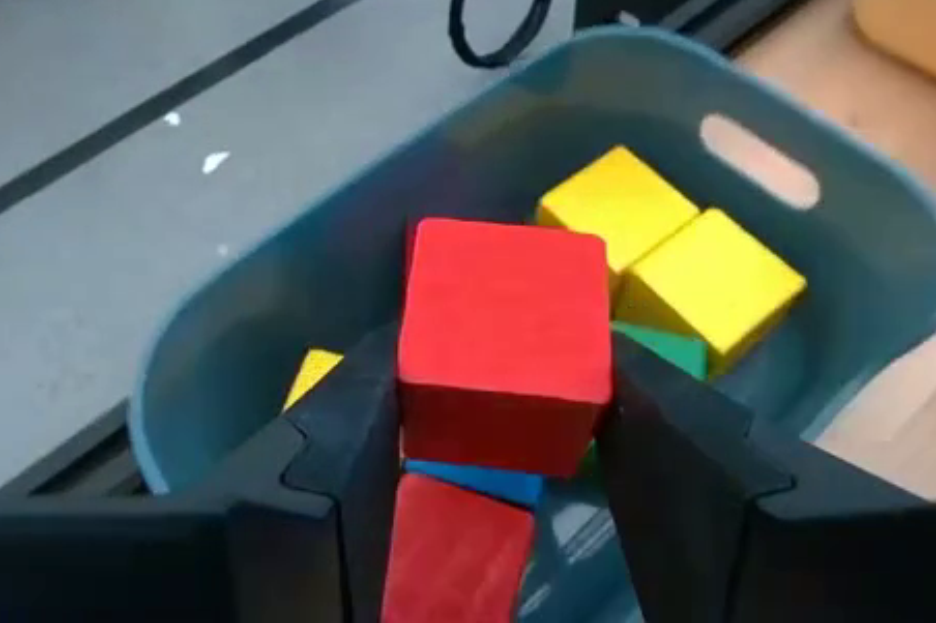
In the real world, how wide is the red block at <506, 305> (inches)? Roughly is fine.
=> 1 inch
